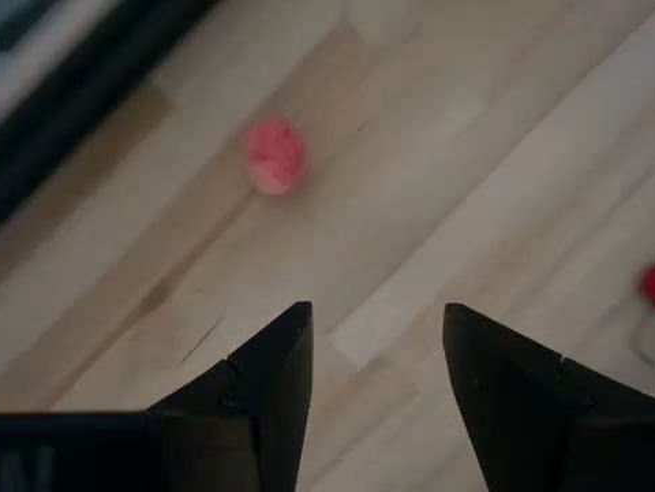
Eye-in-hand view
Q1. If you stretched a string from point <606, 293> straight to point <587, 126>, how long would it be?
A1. 0.080 meters

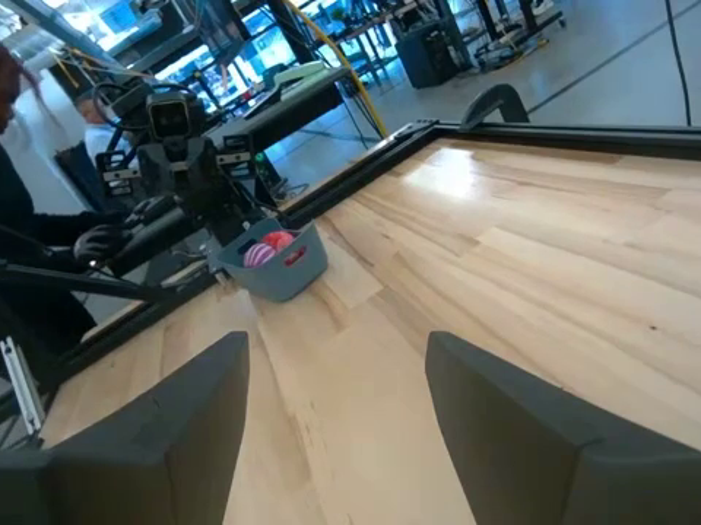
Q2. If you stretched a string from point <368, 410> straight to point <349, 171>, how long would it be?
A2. 0.534 meters

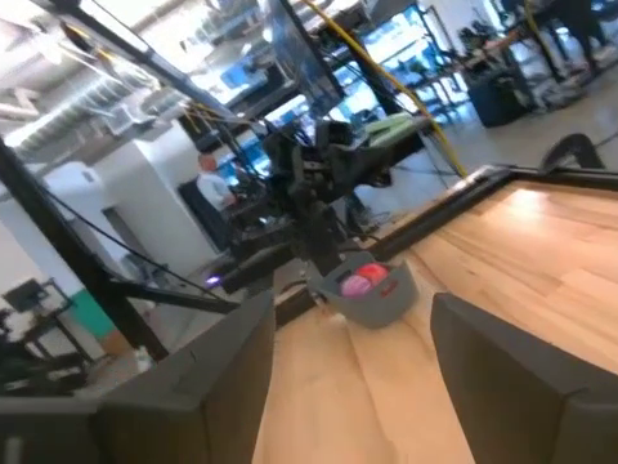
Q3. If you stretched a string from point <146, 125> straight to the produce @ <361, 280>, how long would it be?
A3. 5.558 meters

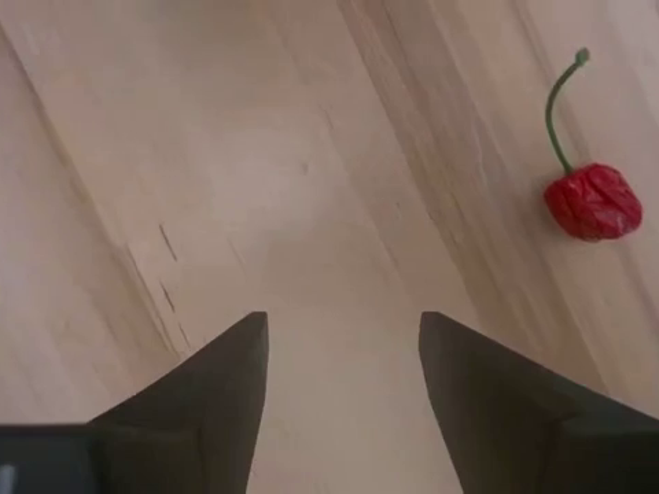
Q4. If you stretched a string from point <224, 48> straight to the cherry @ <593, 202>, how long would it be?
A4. 0.131 meters

